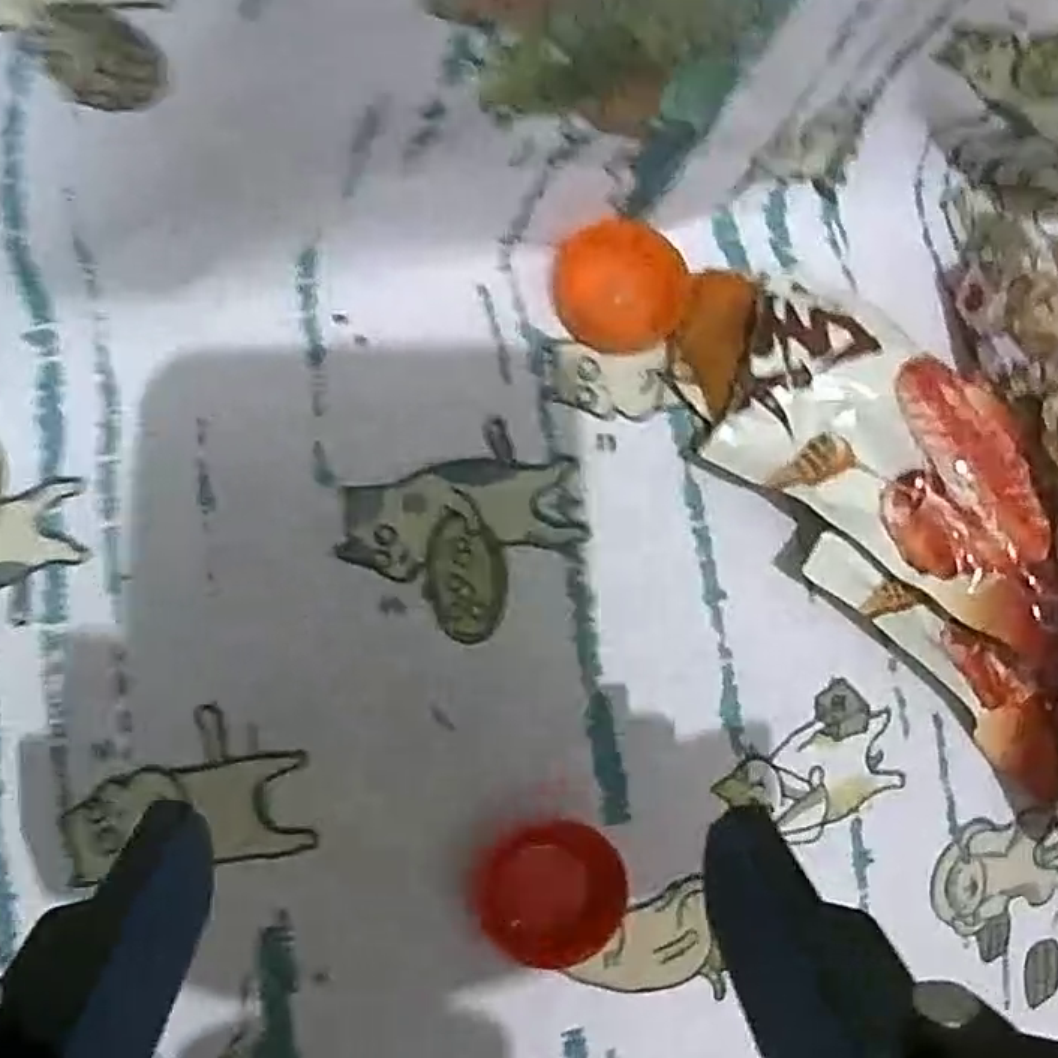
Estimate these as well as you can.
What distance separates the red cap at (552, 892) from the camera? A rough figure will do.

approximately 17 centimeters

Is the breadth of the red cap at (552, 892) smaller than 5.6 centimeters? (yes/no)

yes

